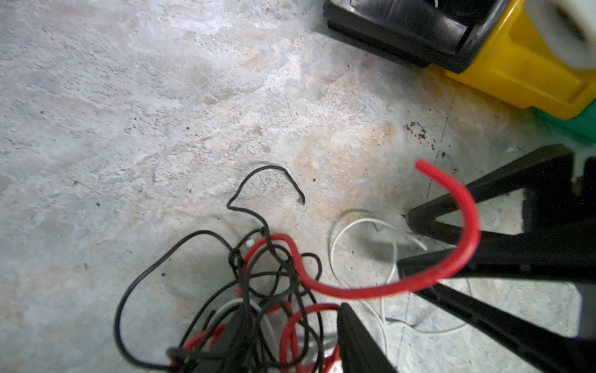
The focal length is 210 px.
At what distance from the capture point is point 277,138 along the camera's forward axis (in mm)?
140

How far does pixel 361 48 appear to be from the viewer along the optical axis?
0.182m

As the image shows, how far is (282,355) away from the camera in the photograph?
97mm

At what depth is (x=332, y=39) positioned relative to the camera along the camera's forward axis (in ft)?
0.576

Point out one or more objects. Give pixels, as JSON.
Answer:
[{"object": "cables", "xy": [268, 258]}]

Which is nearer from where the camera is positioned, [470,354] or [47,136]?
[47,136]

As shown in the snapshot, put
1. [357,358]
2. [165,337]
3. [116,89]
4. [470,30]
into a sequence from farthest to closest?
[470,30] → [116,89] → [165,337] → [357,358]

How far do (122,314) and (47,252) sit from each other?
0.143ft

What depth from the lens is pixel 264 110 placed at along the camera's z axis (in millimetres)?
143

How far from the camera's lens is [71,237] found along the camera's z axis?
10.0cm

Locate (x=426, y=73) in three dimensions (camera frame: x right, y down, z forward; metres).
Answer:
(0.125, -0.104, 0.196)

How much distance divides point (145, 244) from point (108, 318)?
0.108 feet

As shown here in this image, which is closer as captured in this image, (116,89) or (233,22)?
(116,89)

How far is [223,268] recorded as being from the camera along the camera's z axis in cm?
11.3

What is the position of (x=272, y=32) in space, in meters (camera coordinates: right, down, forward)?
(-0.016, -0.115, 0.162)

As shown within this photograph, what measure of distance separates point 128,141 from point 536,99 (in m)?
0.308

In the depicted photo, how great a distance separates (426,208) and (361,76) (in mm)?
110

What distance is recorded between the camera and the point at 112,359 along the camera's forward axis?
9.3 cm
